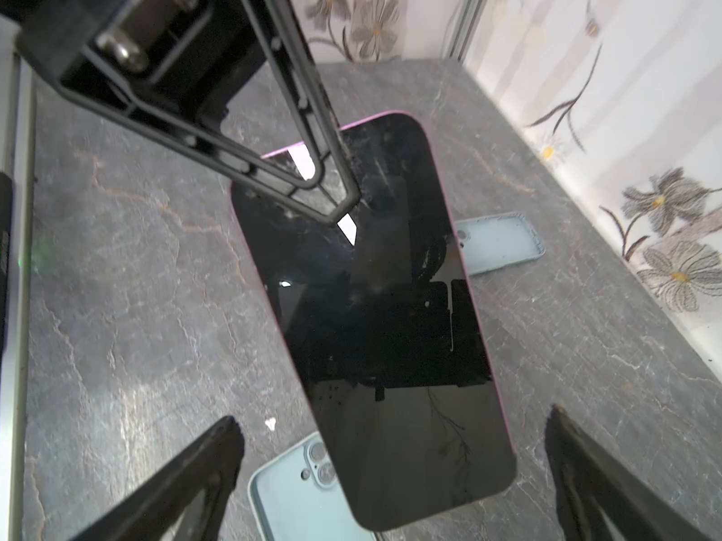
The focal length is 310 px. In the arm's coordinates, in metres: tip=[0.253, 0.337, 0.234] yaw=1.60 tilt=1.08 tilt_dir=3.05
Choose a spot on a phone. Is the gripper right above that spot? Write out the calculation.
Phone: pixel (367, 288)
Going straight down, the gripper lands at: (372, 444)
Error right in the picture ≈ -0.009 m
Error up in the picture ≈ 0.044 m
Picture right, in the arm's axes = (cos(yaw), sin(yaw)) = (cos(1.60), sin(1.60)) = (-0.029, 1.000)
Picture up, in the arm's axes = (-sin(yaw), cos(yaw)) = (-1.000, -0.029)
Move = error right × picture right + error up × picture up = -0.009 × (-0.029, 1.000) + 0.044 × (-1.000, -0.029) = (-0.044, -0.010) m
Goal = tip + move = (0.253, 0.337) + (-0.044, -0.010) = (0.209, 0.327) m
Distance to move = √((-0.044)² + (-0.010)²) = 0.045 m
Lined up (within 0.02 m)? 0.045 ≥ 0.02, so no
